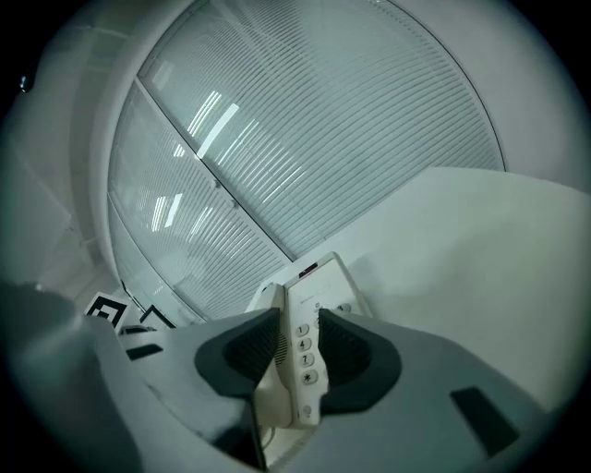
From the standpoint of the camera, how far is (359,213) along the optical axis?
0.469 m

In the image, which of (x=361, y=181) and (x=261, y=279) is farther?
(x=261, y=279)

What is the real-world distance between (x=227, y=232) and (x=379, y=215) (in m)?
0.600

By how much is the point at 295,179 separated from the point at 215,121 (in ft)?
1.328

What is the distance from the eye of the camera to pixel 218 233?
0.599m

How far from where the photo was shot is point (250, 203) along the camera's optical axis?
20.89 inches

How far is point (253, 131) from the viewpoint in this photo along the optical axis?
412 millimetres

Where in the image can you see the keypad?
(305,352)

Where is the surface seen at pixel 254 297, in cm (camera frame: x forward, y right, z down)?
(55.3, -18.0, 26.4)

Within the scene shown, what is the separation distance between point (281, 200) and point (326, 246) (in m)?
0.233

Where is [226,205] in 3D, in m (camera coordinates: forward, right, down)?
(0.533, -0.288, -0.126)

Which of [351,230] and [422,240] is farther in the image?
[351,230]

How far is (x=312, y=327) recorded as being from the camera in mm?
153

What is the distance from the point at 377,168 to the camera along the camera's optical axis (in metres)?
0.395

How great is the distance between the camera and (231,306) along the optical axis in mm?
828

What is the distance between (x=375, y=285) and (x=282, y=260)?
15.90 inches

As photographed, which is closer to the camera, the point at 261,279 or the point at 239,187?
the point at 239,187

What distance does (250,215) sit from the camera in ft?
1.716
